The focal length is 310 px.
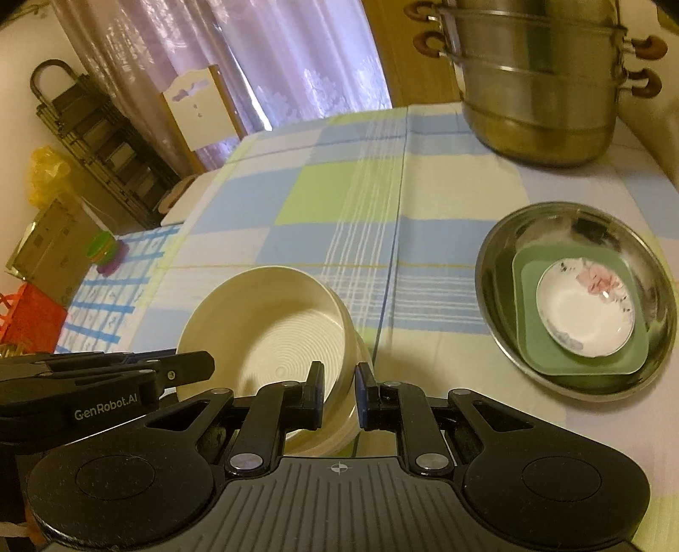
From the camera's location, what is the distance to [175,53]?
1176mm

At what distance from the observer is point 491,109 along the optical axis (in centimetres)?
33.1

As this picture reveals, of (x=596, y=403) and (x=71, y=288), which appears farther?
(x=71, y=288)

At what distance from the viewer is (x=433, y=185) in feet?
1.29

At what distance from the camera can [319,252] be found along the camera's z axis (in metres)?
0.38

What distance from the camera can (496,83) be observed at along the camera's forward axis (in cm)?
29.3

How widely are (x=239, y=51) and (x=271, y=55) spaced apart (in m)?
0.17

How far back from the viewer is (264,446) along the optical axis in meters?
0.06

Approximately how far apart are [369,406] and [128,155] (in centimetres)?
244.5

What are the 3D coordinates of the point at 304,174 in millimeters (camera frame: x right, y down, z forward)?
(-56, -200, 503)

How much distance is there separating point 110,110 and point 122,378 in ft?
7.97

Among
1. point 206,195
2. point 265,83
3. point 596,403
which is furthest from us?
point 265,83

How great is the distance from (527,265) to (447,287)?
87 mm

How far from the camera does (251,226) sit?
45.8 centimetres

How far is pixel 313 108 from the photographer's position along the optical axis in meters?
1.44

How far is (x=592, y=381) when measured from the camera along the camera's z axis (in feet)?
0.60

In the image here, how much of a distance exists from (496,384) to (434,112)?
50.9 centimetres

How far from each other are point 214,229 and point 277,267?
1.183ft

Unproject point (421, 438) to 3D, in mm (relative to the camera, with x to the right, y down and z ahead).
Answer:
(19, 33, 65)

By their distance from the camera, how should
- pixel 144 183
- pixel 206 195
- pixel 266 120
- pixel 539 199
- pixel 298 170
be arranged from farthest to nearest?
pixel 144 183
pixel 266 120
pixel 206 195
pixel 298 170
pixel 539 199

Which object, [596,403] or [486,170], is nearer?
[596,403]

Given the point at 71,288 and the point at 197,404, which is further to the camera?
the point at 71,288

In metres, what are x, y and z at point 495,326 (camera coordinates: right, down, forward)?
(0.125, 0.026, 0.228)
